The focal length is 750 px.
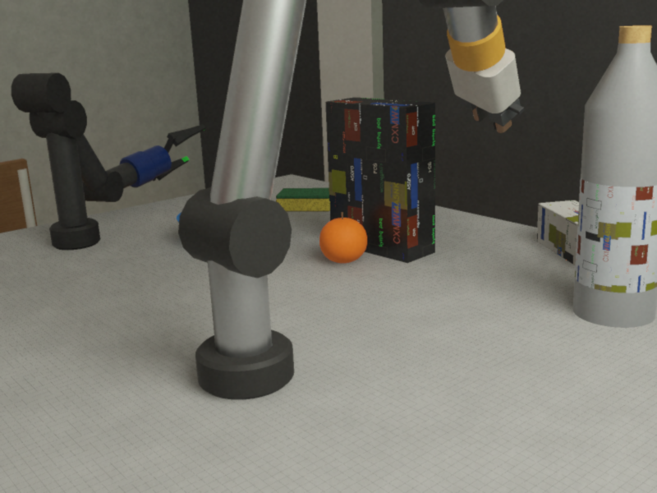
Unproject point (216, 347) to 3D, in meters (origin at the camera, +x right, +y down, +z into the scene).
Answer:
(-0.106, 0.095, 0.708)

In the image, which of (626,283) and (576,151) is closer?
(626,283)

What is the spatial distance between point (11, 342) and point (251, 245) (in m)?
0.36

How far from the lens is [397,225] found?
1.04m

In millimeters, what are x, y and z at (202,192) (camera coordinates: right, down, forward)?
(-116, -50, 691)

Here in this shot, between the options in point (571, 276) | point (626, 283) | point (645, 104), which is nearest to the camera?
point (645, 104)

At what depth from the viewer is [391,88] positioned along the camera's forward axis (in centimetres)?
178.9

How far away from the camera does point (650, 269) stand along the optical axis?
79.3 centimetres

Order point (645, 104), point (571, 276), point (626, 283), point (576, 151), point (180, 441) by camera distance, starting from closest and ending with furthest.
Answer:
point (180, 441), point (645, 104), point (626, 283), point (571, 276), point (576, 151)

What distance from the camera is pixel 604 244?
790 millimetres

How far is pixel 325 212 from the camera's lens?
133.2cm

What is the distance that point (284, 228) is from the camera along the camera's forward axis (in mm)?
677

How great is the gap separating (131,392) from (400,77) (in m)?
1.23

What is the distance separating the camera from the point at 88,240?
3.858 ft

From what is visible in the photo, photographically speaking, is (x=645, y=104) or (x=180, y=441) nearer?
(x=180, y=441)

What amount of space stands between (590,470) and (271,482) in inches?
9.47

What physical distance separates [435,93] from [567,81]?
0.34m

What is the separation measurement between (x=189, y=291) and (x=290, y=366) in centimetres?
30.4

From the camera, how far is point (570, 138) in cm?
144.7

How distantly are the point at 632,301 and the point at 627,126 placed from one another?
186 mm

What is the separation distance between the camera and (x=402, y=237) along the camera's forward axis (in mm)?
1038

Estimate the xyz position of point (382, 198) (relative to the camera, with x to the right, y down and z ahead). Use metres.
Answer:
(0.075, -0.067, 1.049)

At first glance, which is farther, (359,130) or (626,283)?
(359,130)
